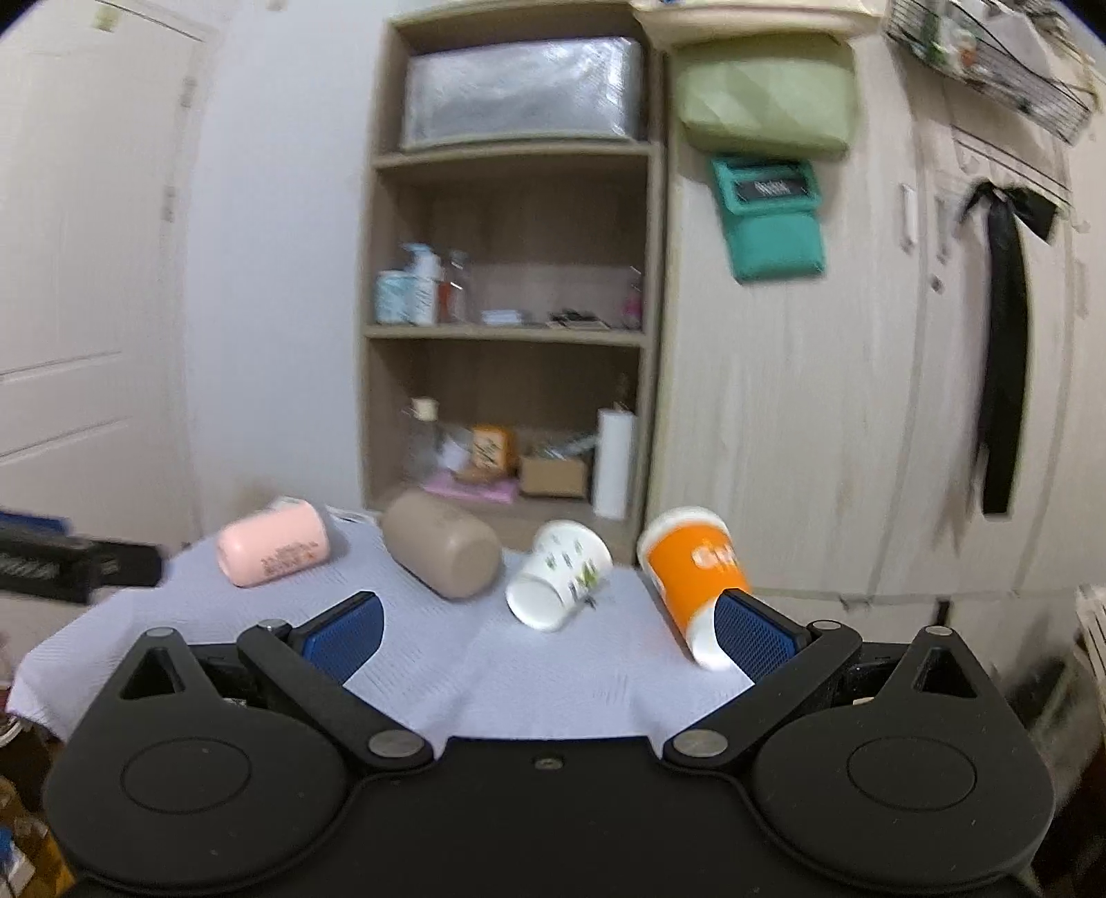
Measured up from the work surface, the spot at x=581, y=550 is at 5 cm.
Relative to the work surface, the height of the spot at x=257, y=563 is 3 cm.
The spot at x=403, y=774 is 19 cm above the work surface.
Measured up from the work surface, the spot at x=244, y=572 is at 2 cm.
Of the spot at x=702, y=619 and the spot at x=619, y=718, the spot at x=619, y=718 is lower.
